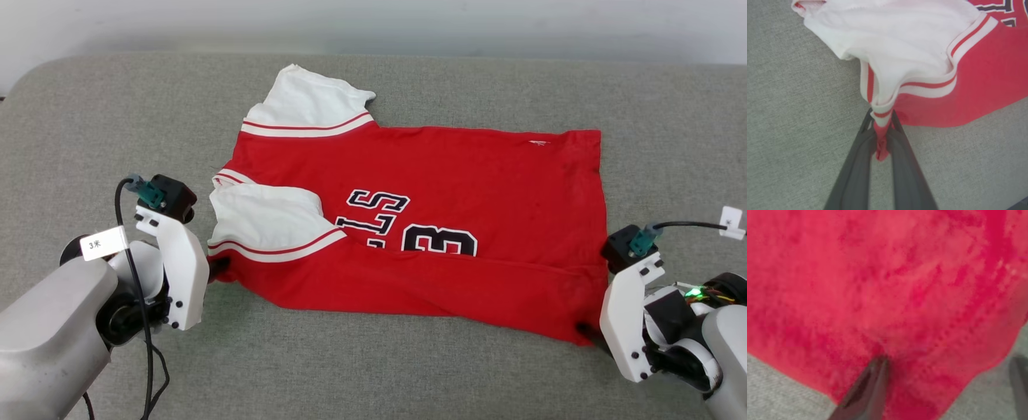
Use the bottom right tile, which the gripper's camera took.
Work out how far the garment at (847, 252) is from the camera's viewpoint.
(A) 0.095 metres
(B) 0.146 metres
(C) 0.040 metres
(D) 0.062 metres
A
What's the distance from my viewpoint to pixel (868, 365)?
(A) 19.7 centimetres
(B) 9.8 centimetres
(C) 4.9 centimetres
B
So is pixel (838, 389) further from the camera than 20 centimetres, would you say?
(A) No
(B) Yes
A
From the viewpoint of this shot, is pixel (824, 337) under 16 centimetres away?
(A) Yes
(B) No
A
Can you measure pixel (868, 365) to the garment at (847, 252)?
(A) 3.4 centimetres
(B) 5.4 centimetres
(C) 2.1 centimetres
A
